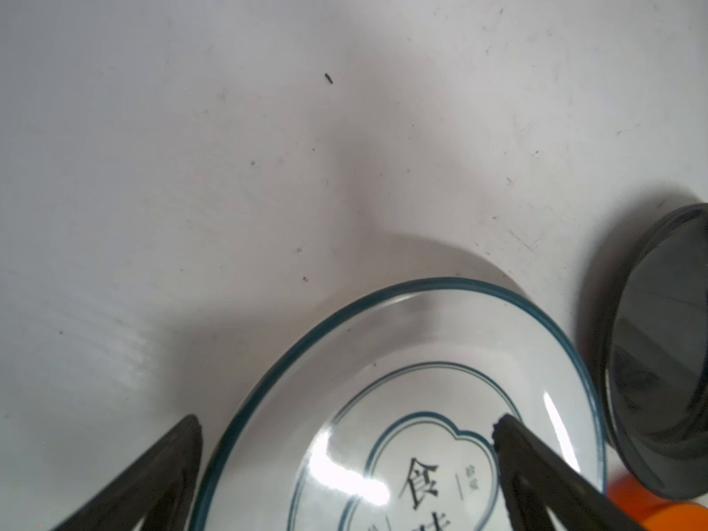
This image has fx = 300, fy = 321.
Input: Estimate the distance between the camera and the emblem plate near 406,368. (in cm) No need to be exact.
Output: The camera is 12 cm from the emblem plate near 406,368.
Input: What's the z-distance of point 602,35 from the camera (cm)? No need to be exact.
Output: The camera is 16 cm from point 602,35.
Input: The emblem plate near 406,368 to point 548,95, how far (cm)? No need to be exact.
Output: Best guess: 14 cm.
Input: Give me the depth of point 420,157. (in cm) No need to be exact.
Output: Point 420,157 sits about 13 cm away.
Input: How far is point 226,59 from point 420,157 (cm)? No need to be exact.
Output: It's about 8 cm.
Input: Quick one: depth of point 226,59 (cm)? No need to be exact.
Output: That's 10 cm.
Input: How far does the camera sit from point 434,453 (cm)? No need to be exact.
Output: That's 13 cm.
